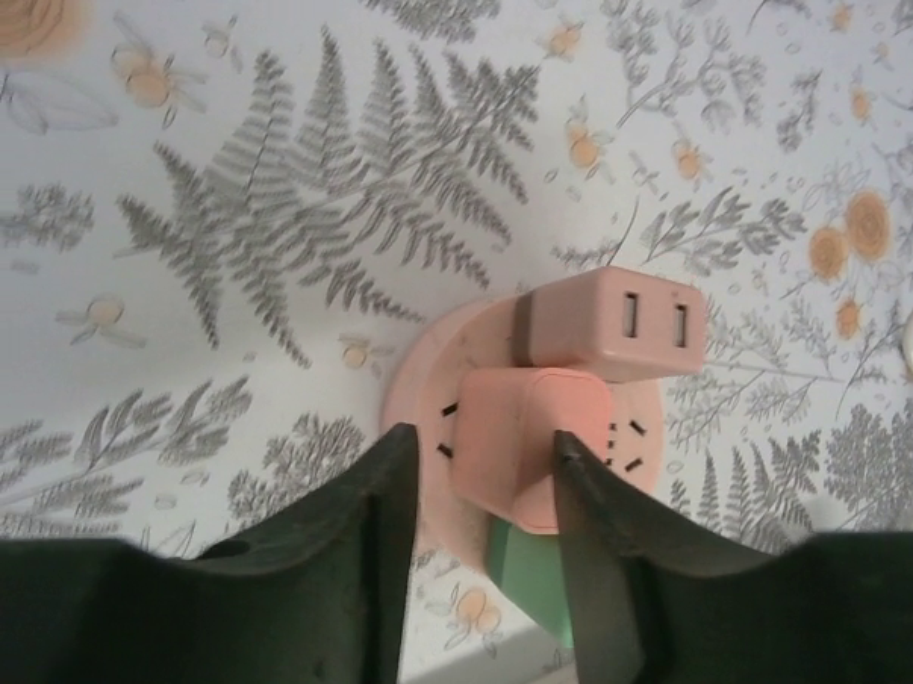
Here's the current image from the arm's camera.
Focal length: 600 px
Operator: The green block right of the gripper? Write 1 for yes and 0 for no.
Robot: 1
